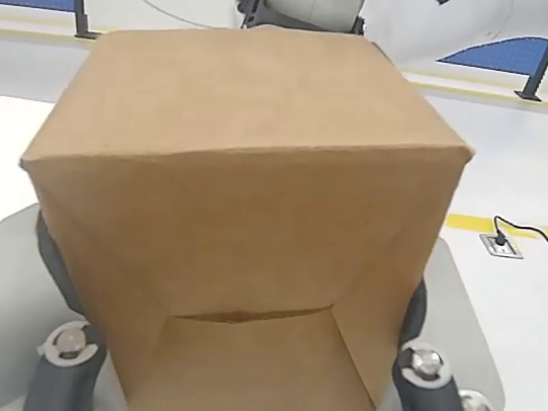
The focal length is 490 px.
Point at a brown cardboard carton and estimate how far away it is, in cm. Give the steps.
Location: (239, 186)
Edges: (50, 232), (443, 221)
Size in pixels = √((443 - 50)² + (232 - 221)²) = 393 px
Actual size ≈ 7.8 cm
Depth = focal length × actual size / size in pixels = 490 × 7.8 / 393 = 9.7 cm
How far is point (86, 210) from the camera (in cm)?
9.1
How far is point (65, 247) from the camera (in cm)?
9.6
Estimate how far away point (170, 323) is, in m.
0.109
